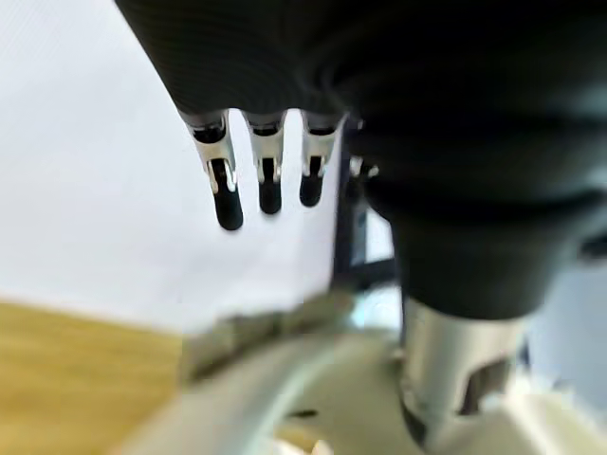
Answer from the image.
- What's the straight distance from point (52,260) over to point (402,404)? Use metres. Answer in JSON.
- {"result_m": 0.152}
- At what distance from the camera does point (177,196) appear? Use metres. Answer in JSON.
- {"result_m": 0.175}
- Please determine how far apart point (421,287) and point (62,337) are. Use metres. Answer in JSON.
- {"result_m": 0.140}
- How much distance separates the camera from point (62,337)? Use metres. Answer in JSON.
- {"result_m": 0.120}
